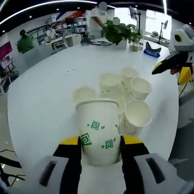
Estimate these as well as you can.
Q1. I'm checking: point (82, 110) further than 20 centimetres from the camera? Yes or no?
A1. no

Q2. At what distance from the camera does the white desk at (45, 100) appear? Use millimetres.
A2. It's 341 millimetres away.

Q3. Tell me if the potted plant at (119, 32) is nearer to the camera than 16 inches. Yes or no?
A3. no

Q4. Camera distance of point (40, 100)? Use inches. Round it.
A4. It's 14 inches away.

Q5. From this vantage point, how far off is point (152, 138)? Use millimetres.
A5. About 202 millimetres.

